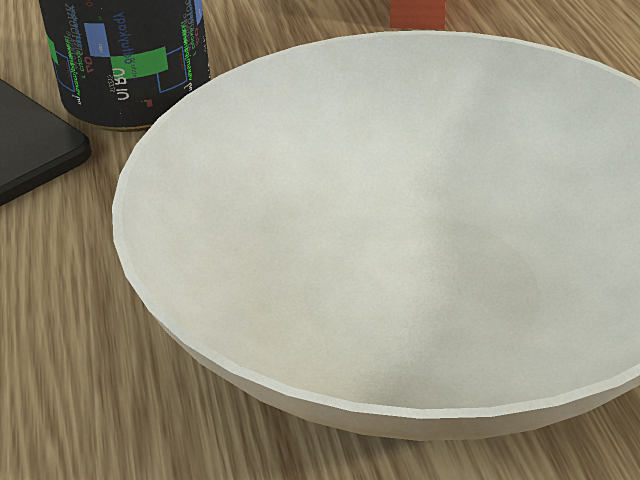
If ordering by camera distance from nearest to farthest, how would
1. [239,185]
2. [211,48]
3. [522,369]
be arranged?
1. [522,369]
2. [239,185]
3. [211,48]

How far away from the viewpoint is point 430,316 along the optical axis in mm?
349

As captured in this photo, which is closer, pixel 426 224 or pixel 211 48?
pixel 426 224

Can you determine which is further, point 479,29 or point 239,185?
point 479,29

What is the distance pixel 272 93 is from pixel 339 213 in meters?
0.05

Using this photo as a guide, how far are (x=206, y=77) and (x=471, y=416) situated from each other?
0.810ft

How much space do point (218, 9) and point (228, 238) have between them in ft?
0.66

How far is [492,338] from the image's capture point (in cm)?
34.0

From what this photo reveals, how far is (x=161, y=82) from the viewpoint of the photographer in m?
0.43

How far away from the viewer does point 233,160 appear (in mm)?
384

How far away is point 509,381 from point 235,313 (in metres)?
0.09

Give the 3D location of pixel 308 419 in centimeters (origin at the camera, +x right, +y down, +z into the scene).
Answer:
(-0.3, 4.8, 27.9)

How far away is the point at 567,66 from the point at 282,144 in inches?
4.29

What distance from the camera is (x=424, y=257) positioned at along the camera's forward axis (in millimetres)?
372

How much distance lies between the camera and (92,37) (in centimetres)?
41.5

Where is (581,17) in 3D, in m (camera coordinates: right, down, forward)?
(0.127, -0.108, 0.511)

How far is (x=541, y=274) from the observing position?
1.188ft

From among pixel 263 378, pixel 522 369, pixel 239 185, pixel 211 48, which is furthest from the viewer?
pixel 211 48

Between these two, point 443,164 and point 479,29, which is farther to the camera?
point 479,29

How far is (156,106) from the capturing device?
439 mm

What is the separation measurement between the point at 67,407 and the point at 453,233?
14.8 centimetres

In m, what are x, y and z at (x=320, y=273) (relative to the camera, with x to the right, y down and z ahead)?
(0.000, 0.012, 0.367)

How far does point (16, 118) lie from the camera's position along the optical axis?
0.44m
